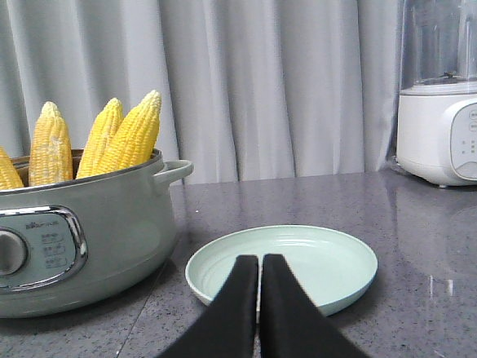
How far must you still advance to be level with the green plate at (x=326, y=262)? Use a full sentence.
The approach depth from the fingertips to the green plate at (x=326, y=262) is about 29.1 cm.

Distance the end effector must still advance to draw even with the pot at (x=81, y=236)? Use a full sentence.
Looking down the gripper's axis, the fingertips are behind the pot at (x=81, y=236) by 23.2 cm.

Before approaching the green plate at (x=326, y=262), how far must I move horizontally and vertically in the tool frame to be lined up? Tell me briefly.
The gripper should go 7.6 cm right and 17.7 cm down.

